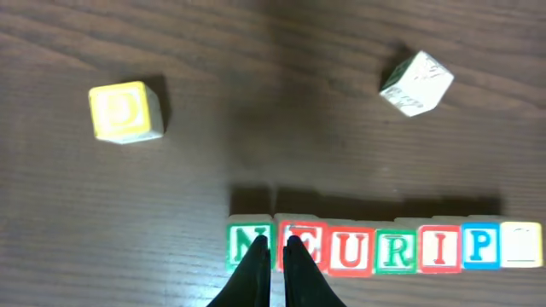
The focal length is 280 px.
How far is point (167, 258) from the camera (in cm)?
18.6
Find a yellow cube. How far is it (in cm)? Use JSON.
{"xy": [127, 111], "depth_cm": 16.0}
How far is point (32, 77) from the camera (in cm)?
18.3
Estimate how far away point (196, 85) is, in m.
0.20
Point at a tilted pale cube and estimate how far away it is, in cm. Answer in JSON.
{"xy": [415, 83], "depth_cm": 18.4}
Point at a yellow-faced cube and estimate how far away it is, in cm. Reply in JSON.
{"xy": [522, 246], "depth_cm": 18.5}
